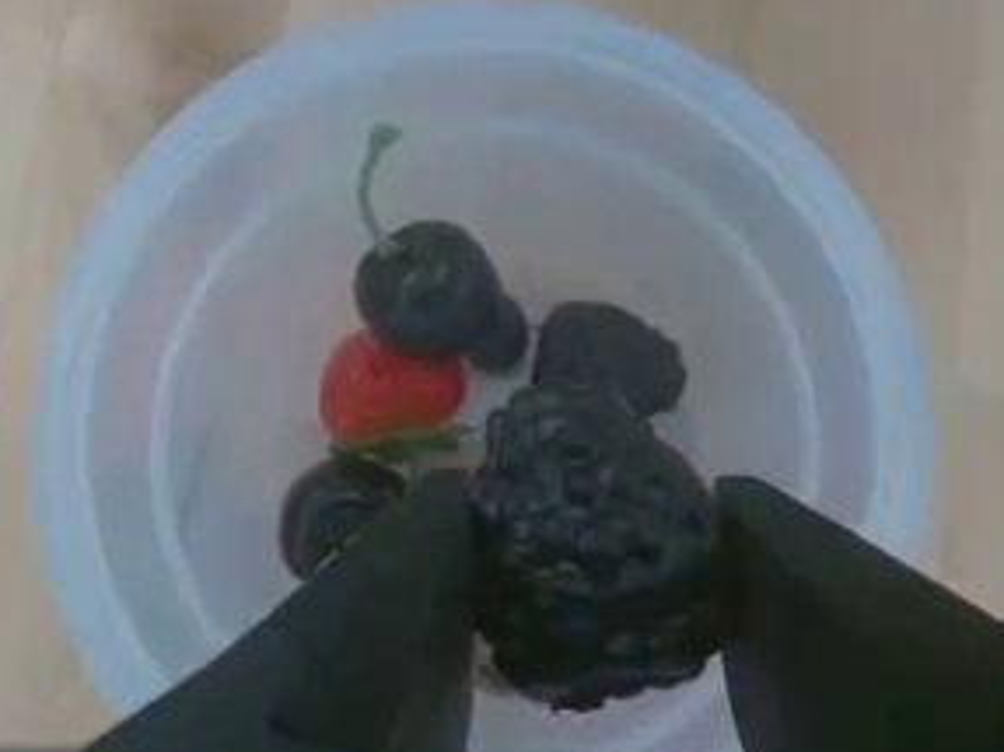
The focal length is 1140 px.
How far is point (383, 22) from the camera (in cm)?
14.2
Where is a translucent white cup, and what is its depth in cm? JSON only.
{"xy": [645, 190], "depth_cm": 16.2}
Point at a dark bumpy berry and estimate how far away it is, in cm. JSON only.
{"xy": [599, 526], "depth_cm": 9.6}
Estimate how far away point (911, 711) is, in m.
0.071
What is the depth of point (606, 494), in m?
0.097
